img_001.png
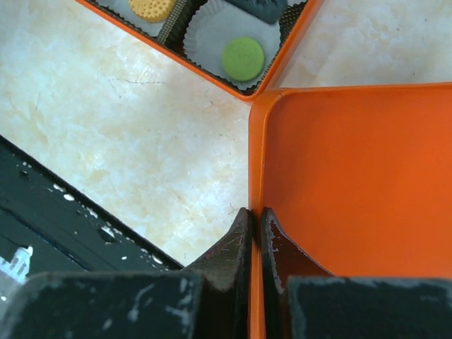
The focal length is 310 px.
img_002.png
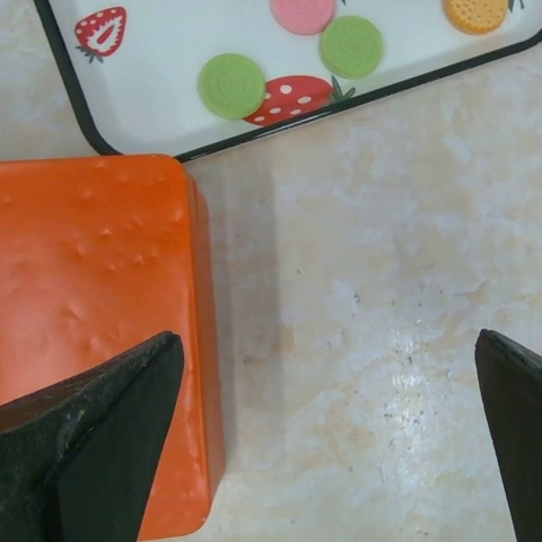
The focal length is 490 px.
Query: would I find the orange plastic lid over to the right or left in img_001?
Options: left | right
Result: right
